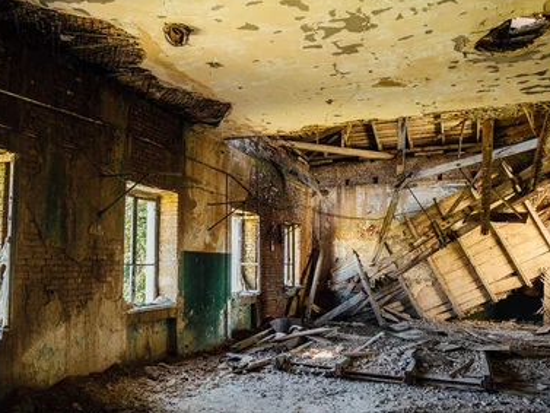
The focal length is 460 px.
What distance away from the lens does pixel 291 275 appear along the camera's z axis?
1011 centimetres

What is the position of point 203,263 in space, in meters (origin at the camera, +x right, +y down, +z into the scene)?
(-1.06, 0.84, 6.64)

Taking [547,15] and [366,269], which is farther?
[366,269]

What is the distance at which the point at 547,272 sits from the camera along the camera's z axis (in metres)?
9.01

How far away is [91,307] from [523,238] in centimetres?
815

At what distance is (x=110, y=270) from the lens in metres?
4.92

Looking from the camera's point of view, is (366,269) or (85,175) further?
(366,269)

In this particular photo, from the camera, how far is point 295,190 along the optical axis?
10.3m

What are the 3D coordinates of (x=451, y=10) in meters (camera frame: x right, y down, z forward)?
(1.34, -1.48, 3.62)

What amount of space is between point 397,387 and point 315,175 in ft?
24.1

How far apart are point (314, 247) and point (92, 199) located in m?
6.99

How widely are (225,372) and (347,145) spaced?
6.72 meters

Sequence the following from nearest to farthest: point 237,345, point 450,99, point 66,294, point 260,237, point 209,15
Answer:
point 209,15
point 66,294
point 450,99
point 237,345
point 260,237

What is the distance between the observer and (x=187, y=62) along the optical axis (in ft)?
14.9

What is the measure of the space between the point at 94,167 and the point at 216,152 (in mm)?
2630

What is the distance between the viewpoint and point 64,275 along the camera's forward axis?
4325mm

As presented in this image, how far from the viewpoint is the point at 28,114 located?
160 inches

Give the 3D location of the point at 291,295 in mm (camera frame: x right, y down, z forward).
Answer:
(332, 1887, 9560)

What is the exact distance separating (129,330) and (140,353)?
391 millimetres

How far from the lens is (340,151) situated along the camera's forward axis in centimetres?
1019

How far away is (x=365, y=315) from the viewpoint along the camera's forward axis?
921 cm

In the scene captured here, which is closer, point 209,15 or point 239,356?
point 209,15

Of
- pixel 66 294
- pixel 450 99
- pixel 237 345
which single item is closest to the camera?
pixel 66 294
